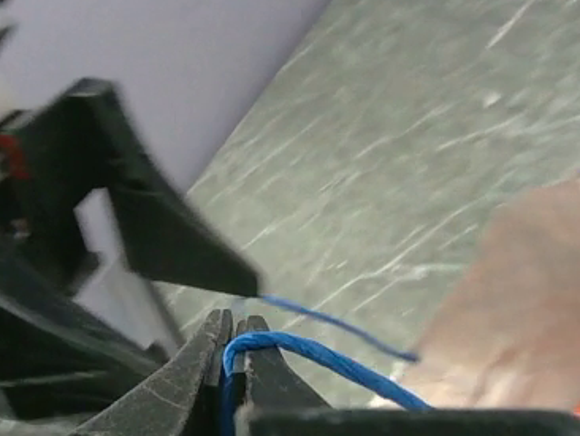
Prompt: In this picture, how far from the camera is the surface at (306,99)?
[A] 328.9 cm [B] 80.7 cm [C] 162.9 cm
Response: B

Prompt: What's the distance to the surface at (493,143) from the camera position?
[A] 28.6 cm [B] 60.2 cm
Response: B

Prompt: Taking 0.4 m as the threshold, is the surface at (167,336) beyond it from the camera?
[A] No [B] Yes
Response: B

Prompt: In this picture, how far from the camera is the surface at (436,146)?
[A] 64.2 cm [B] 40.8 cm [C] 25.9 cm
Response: A

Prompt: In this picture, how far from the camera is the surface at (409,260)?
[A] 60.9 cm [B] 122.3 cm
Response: A

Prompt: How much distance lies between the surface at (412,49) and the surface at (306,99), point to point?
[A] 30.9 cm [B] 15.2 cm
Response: B

